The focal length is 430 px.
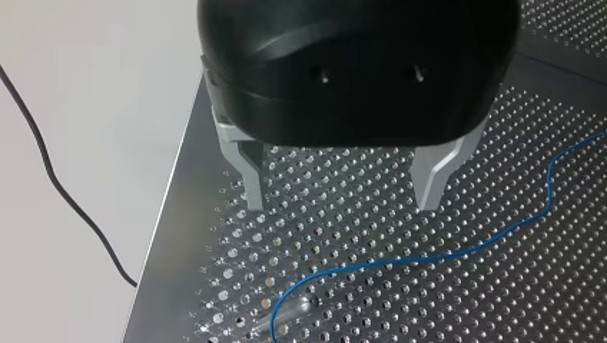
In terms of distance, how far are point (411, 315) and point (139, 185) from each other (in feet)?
0.999

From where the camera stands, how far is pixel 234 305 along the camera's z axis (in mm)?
394

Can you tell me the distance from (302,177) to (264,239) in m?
0.082

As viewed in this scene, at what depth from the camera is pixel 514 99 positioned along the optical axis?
605mm

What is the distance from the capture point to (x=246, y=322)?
15.39 inches

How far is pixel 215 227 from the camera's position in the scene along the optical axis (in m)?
0.418

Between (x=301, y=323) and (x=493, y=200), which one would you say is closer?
(x=301, y=323)

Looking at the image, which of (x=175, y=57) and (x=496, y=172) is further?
(x=496, y=172)

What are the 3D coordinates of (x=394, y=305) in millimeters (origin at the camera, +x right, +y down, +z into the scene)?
(86, 120, 435)

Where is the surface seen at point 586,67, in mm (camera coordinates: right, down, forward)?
(430, -182, 675)

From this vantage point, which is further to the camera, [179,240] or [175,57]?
[175,57]

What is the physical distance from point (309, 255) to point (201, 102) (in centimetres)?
20.0

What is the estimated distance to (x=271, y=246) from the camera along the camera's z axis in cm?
42.5

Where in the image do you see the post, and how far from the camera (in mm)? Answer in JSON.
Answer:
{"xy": [287, 313], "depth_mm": 404}

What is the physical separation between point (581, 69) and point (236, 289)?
2.038 feet

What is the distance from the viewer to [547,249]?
1.712 ft

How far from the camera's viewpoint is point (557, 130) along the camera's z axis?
0.605 metres

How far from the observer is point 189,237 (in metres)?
0.407
